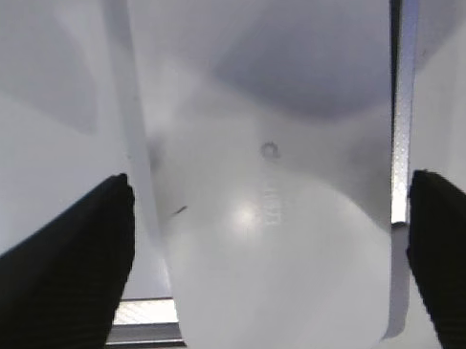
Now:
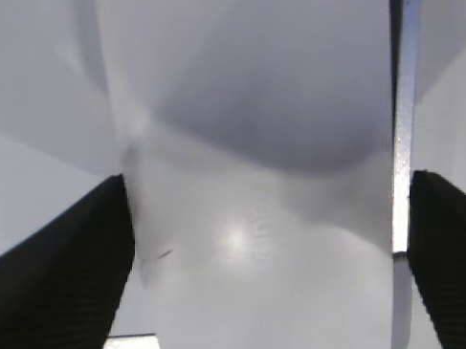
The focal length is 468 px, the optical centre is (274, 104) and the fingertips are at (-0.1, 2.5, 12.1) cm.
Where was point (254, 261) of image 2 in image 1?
[262, 225]
